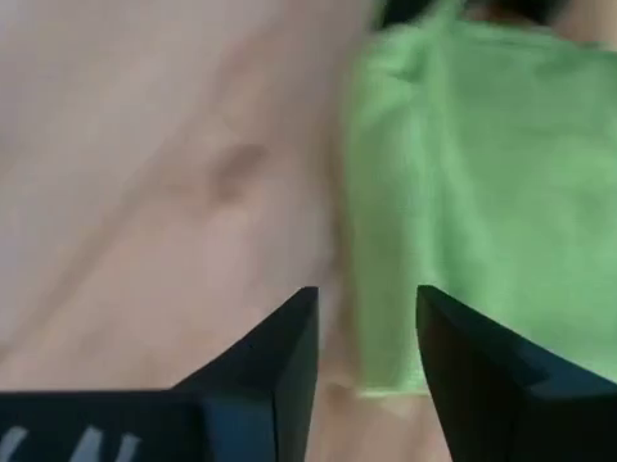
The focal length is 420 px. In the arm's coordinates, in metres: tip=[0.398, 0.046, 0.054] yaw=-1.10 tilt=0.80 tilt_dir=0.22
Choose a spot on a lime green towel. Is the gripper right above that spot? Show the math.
Lime green towel: at (512, 211)
Going straight down, the gripper lands at: (316, 337)
Gap right in the picture ≈ 0.095 m
Gap up in the picture ≈ 0.064 m
Picture right, in the arm's axes = (cos(yaw), sin(yaw)) = (cos(-1.10), sin(-1.10)) = (0.454, -0.891)
Picture up, in the arm's axes = (-sin(yaw), cos(yaw)) = (0.891, 0.454)
Move = gap right × picture right + gap up × picture up = 0.095 × (0.454, -0.891) + 0.064 × (0.891, 0.454) = (0.100, -0.056) m
New position = tip + move = (0.398, 0.046) + (0.100, -0.056) = (0.498, -0.010) m
Length of the move = √(0.100² + (-0.056)²) = 0.115 m
Lined up (within 0.02 m)? 0.115 ≥ 0.02, so no
